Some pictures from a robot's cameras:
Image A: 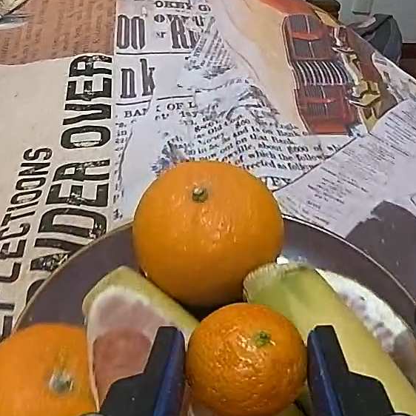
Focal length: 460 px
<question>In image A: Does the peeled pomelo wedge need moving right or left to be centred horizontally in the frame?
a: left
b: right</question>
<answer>b</answer>
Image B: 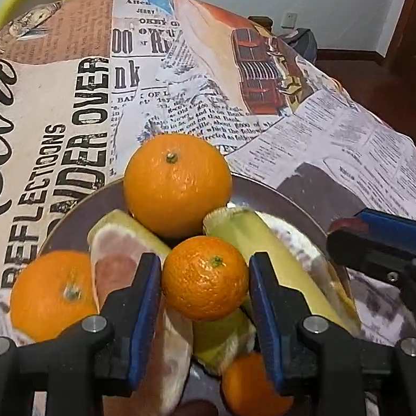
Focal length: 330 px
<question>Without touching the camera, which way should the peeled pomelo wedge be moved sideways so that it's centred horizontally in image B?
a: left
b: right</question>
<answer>b</answer>
